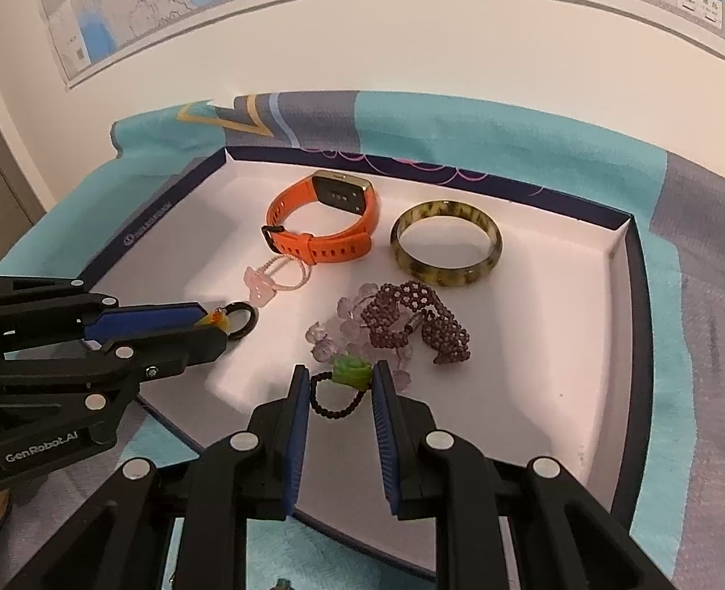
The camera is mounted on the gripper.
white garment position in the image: Not in frame.
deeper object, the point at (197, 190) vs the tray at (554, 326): The point at (197, 190).
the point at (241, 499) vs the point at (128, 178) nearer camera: The point at (241, 499).
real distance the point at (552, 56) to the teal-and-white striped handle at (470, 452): No teal-and-white striped handle in view.
